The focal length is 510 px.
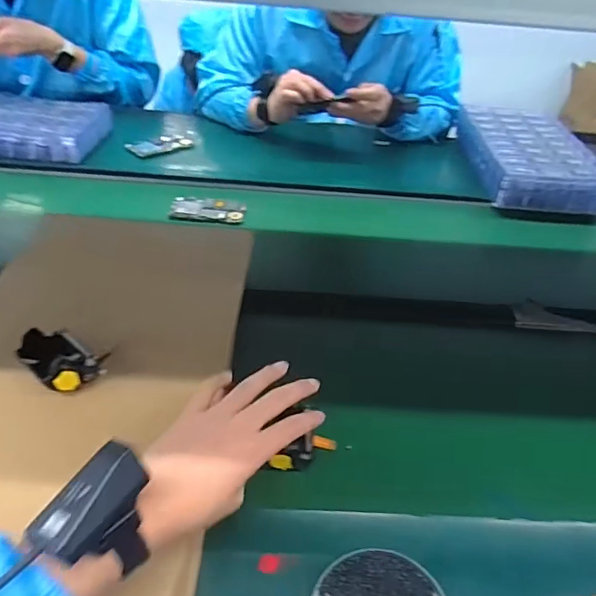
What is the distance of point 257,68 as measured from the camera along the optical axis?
120.0 centimetres

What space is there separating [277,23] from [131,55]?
34.2 cm

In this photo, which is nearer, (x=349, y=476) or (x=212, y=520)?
(x=212, y=520)

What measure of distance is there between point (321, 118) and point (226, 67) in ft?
0.78

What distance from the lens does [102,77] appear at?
1217 mm

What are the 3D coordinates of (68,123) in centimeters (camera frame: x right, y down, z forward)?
(-42.0, -31.5, 99.4)

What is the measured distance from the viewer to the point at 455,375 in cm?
70.8

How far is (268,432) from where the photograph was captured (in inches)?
16.29

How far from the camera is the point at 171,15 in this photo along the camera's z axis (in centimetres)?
136.1

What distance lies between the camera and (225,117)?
116.4 centimetres

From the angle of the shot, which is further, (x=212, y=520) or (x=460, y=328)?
(x=460, y=328)

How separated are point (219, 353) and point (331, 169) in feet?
2.74

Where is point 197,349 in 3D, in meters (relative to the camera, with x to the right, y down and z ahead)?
(-0.110, 0.058, 0.560)

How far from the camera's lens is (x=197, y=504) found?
14.00 inches

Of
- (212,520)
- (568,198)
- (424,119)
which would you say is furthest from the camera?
(424,119)

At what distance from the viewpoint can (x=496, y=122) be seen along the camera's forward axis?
1.13 m

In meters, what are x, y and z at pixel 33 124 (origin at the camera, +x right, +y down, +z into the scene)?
(-0.483, -0.313, 0.994)

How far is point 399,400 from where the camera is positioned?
744mm

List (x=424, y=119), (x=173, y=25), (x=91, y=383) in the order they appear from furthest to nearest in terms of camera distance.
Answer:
1. (x=173, y=25)
2. (x=424, y=119)
3. (x=91, y=383)

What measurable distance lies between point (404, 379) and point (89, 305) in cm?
43.9

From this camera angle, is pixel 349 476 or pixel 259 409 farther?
pixel 349 476

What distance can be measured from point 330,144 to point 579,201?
58.2cm

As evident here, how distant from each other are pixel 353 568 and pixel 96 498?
0.776ft
